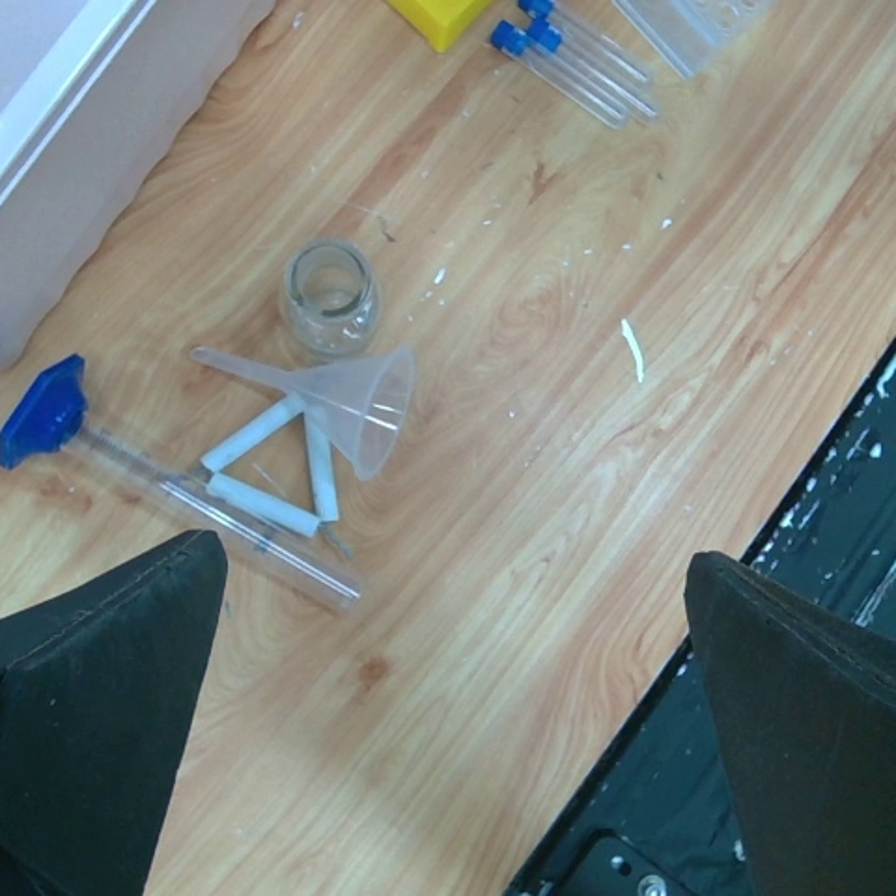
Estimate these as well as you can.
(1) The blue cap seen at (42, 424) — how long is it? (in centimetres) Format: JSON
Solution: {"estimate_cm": 5.4}
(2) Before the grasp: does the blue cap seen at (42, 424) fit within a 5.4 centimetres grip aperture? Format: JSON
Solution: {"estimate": true}
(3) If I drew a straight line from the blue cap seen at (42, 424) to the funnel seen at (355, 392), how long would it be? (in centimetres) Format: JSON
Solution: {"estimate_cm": 13.4}
